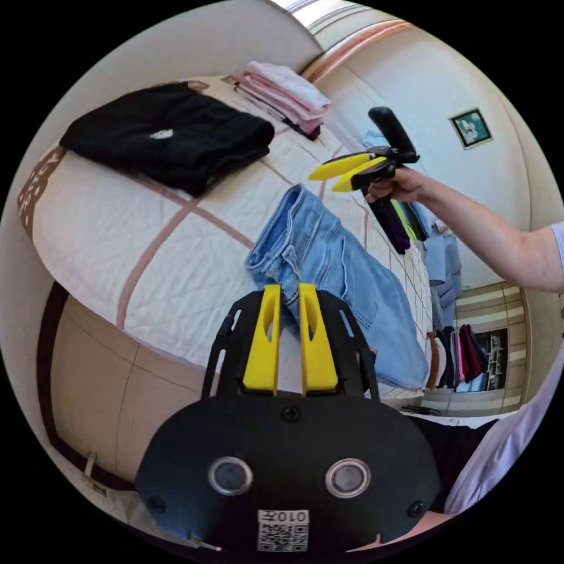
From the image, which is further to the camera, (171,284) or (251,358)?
(171,284)

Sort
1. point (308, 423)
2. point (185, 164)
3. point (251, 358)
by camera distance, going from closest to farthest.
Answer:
point (308, 423), point (251, 358), point (185, 164)

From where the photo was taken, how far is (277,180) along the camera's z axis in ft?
1.04

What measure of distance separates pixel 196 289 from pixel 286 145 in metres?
0.47

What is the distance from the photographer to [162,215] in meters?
0.18

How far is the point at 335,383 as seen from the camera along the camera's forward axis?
0.201 ft

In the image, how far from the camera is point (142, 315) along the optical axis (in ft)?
0.52

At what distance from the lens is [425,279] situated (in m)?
1.13

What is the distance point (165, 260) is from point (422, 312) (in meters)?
1.29

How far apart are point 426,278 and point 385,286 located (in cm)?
126.5

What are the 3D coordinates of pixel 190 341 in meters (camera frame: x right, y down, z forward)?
(-0.122, 0.069, 0.187)

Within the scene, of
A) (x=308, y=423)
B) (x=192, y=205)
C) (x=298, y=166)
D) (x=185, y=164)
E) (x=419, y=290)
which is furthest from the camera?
(x=419, y=290)

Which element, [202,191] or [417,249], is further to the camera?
[417,249]

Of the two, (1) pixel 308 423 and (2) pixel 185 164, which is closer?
(1) pixel 308 423

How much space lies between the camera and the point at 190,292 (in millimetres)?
191

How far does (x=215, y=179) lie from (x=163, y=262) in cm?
16.7

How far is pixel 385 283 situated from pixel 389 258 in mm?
217

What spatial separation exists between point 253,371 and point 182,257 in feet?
0.61

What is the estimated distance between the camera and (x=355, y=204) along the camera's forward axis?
512 mm

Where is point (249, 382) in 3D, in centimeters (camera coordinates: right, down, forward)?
(-1.4, 4.0, 6.2)

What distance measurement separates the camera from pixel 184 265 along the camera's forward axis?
7.48 inches

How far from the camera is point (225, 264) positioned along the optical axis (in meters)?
0.22

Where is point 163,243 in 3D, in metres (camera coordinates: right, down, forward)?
(-0.158, -0.058, 0.176)
